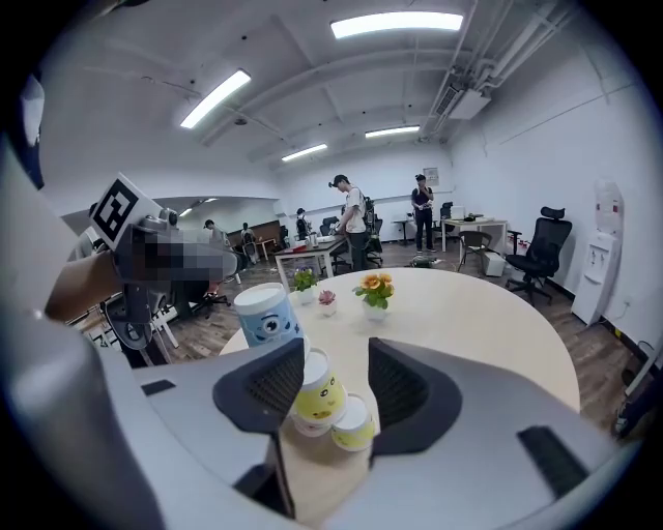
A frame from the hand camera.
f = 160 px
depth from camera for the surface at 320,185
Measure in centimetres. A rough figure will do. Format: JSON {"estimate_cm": 470}
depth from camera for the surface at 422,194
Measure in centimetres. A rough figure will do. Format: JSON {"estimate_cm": 300}
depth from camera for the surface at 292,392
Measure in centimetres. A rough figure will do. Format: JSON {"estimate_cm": 9}
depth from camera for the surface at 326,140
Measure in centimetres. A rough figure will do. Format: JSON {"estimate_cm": 355}
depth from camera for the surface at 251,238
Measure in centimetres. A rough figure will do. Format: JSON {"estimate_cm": 470}
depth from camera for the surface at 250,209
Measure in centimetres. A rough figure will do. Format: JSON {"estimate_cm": 490}
